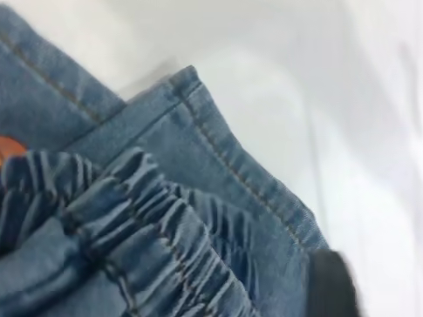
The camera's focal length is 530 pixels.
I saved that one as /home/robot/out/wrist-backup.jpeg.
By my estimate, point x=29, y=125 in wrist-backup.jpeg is 24.4 centimeters from the camera.
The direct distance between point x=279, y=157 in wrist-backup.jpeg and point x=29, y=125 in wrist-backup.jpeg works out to 15.7 centimeters.
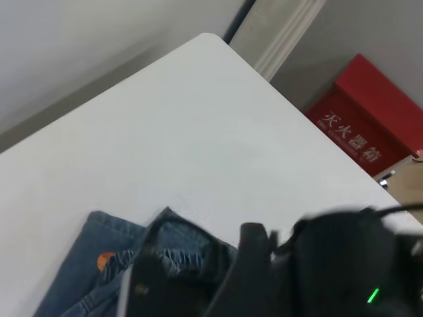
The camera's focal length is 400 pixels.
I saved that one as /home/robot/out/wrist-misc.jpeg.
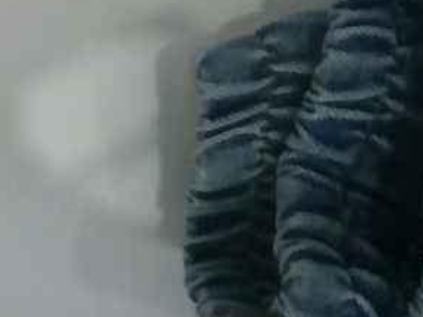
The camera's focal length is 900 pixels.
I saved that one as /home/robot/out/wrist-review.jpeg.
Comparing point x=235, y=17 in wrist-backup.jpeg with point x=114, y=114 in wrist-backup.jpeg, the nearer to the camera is point x=114, y=114 in wrist-backup.jpeg.
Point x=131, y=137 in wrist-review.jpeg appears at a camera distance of 23.2 centimeters.
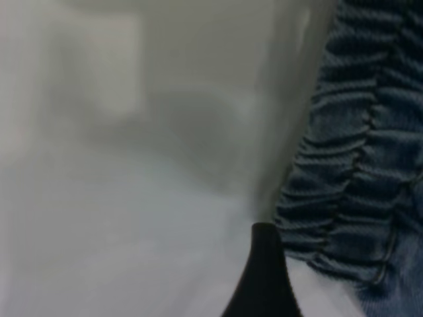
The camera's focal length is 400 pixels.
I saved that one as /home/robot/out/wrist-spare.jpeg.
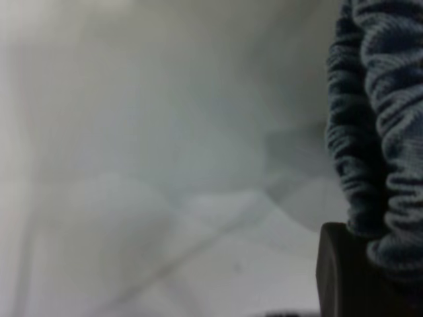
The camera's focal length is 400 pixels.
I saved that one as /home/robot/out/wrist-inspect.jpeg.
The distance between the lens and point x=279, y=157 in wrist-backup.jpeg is 33.9 centimeters.
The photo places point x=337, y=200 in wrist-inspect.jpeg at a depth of 20.1 centimeters.
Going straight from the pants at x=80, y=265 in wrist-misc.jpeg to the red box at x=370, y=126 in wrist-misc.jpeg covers 115.1 centimeters.
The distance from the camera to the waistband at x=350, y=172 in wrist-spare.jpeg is 12.3 centimeters.
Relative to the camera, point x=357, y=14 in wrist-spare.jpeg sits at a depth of 11.1 centimeters.
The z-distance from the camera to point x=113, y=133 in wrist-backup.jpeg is 26.7 centimeters.
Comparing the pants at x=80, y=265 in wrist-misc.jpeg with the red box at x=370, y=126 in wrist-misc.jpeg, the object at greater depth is the red box.
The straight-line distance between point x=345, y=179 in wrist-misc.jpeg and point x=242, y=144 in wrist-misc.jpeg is 21.3 centimeters.
